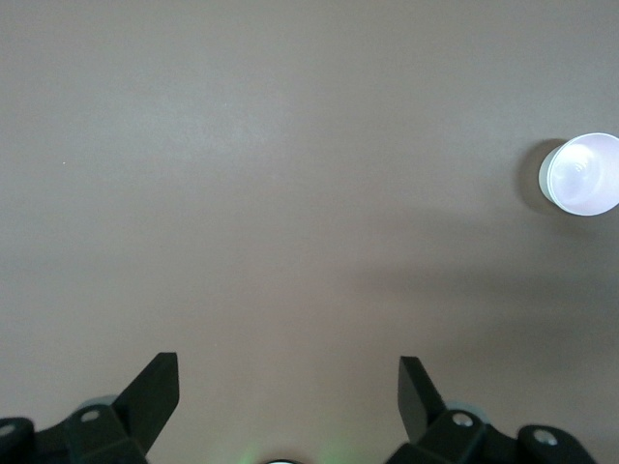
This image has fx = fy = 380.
Depth to point (21, 326), please. Use cm. Reply in plain English.
It's 66.1 centimeters away.
depth from camera for point (508, 178)
Use cm. Reply in plain English.
The depth is 59.3 centimeters.
What is the depth value of point (419, 433), in cm? Reply in plain English.
Point (419, 433) sits about 12.2 centimeters away.
Are the camera and point (222, 112) separated by more than 79 centimeters?
no
From the camera, how far is point (242, 129), in cm? Reply in plain English.
59.4 centimeters, roughly.
what is distance between point (419, 433) and point (21, 326)
Use cm. Reply in plain English.
It comes to 77.8 centimeters.
What's the range from the camera to point (133, 317), in cm? Reply in plain English.
Maybe 65.2 centimeters.
